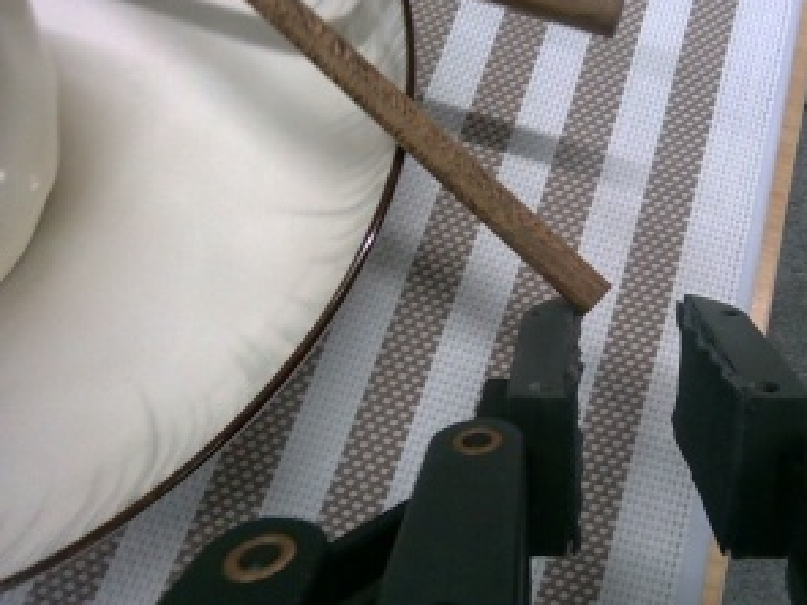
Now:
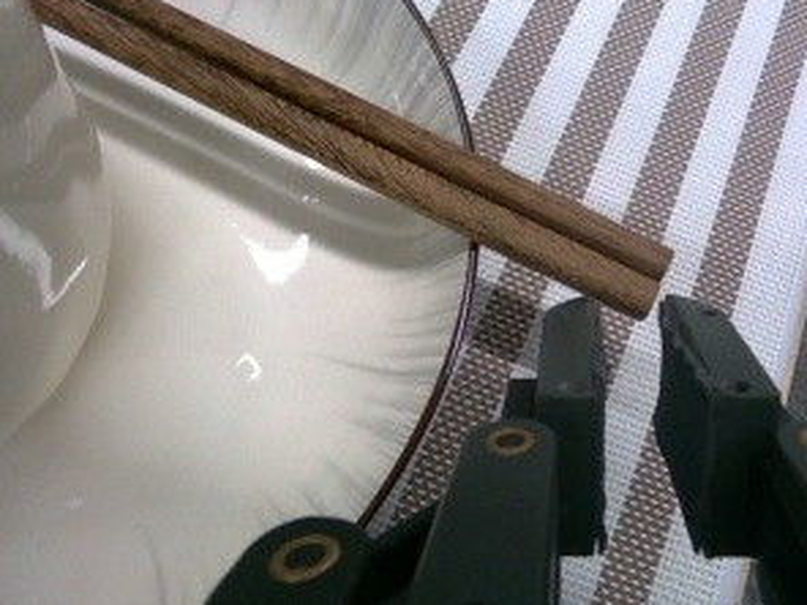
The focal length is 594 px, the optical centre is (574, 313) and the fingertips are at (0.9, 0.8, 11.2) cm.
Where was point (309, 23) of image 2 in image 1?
out of view
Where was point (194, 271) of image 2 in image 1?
[152, 151]
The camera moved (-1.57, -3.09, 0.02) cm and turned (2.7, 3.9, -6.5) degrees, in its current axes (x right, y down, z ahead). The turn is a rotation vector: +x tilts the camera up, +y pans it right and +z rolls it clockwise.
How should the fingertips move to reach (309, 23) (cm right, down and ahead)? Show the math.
Match in image 1: out of view, so can't triangulate
Estimated depth ≈ 13.3 cm
Right of the camera = (x − centre x) × depth / focal length = (309 − 574) × 13.3 / 594 = -5.9 cm
Down from the camera = (y − centre y) × depth / focal length = (23 − 313) × 13.3 / 594 = -6.5 cm
From the fingertips = (right, down, depth) − fingertips = (-5.9, -6.5, 13.3) − (0.9, 0.8, 11.2) = (-6.8, -7.3, 2.1) cm
Would the fingertips close on that exact spot? no
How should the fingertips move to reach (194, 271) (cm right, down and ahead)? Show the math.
Match in image 1: (152, 151)
Lens distortion: small
Without the rotation = (152, 151) rotated by (-2.7, -3.9, 6.5) degrees = (115, 123)
Disparity in y = 123 − 271 = -148 px
Pixels from centre = 123 − 313 = -190 px
Depth = (focal length × move down − pixels from centre × move ahead) / disparity = (594 × (-3.09) − (-190) × 0.02) / (-148) = (-1835.46 − (-3.8)) / (-148) = -1831.66 / (-148) = 12.4 cm
Right of the camera = (x − centre x) × depth / focal length = (194 − 574) × 12.4 / 594 = -7.9 cm
Down from the camera = (y − centre y) × depth / focal length = (271 − 313) × 12.4 / 594 = -0.9 cm
From the fingertips = (right, down, depth) − fingertips = (-7.9, -0.9, 12.4) − (0.9, 0.8, 11.2) = (-8.8, -1.7, 1.2) cm
Would the fingertips close on that exact spot? no
